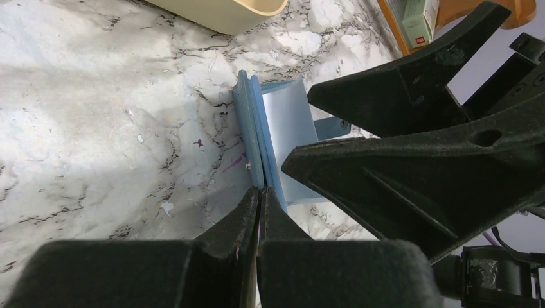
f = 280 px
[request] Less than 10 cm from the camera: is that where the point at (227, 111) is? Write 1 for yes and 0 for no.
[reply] 0
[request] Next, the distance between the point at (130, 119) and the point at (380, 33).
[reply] 40.6 cm
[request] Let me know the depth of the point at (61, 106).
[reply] 13.5 cm
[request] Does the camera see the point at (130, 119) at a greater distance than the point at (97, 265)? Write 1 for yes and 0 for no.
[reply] 1
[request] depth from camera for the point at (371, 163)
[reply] 11.9 cm
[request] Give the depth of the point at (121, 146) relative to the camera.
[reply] 15.3 cm
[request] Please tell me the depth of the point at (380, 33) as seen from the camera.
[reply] 43.1 cm
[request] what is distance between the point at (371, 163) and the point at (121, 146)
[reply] 13.1 cm
